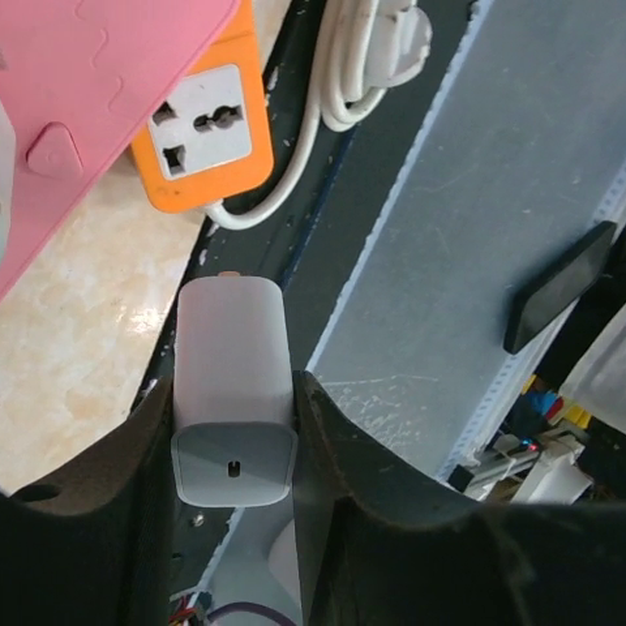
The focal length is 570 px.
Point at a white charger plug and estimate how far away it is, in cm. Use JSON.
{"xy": [232, 449], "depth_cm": 12.0}
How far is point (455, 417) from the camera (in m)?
0.597
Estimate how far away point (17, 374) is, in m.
0.240
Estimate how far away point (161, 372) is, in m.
0.294
